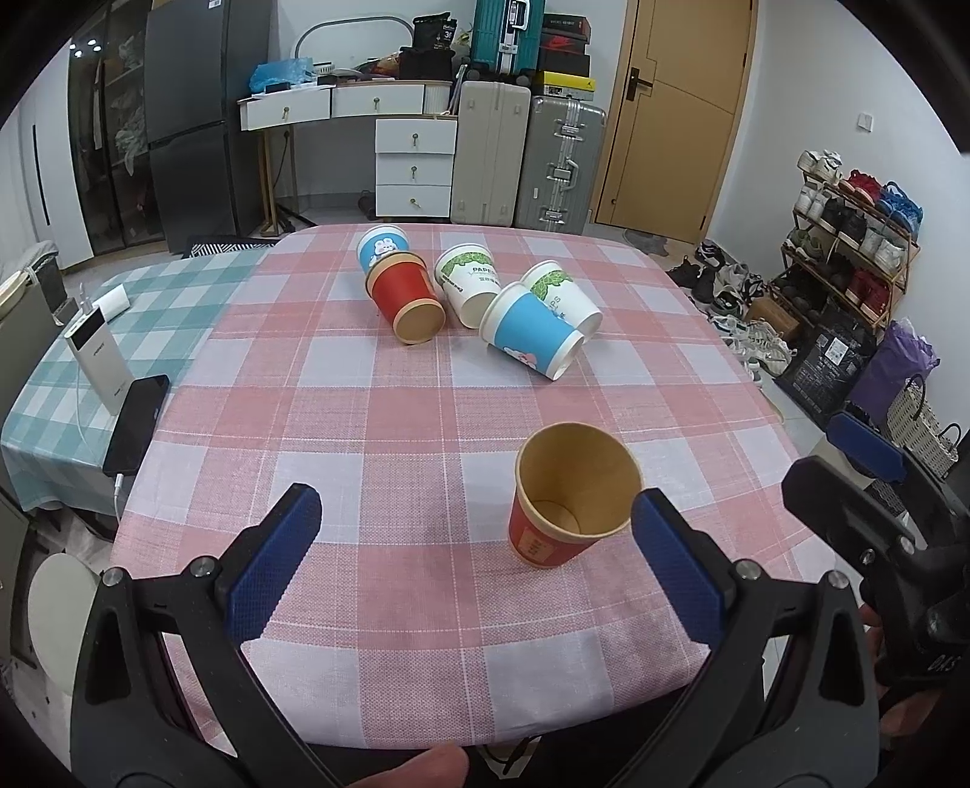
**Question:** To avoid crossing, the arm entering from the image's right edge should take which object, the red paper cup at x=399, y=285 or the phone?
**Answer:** the red paper cup

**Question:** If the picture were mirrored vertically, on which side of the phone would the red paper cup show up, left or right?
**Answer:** right

